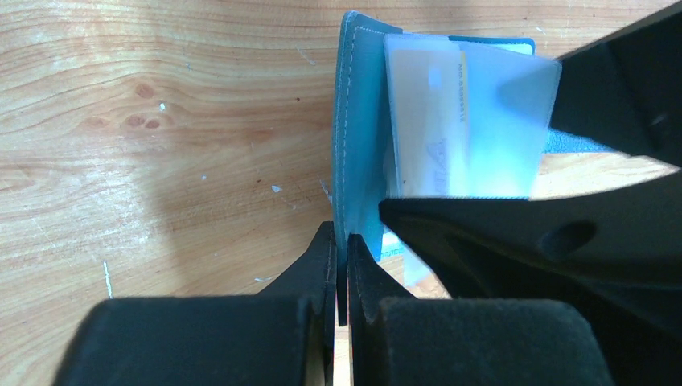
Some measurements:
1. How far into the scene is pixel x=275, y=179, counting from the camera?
That's 14 cm.
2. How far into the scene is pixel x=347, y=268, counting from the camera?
That's 10 cm.
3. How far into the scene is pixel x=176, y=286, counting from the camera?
That's 13 cm.
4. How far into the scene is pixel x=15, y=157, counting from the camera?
That's 11 cm.
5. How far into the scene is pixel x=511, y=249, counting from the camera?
That's 7 cm.
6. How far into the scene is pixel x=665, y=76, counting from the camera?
That's 11 cm.
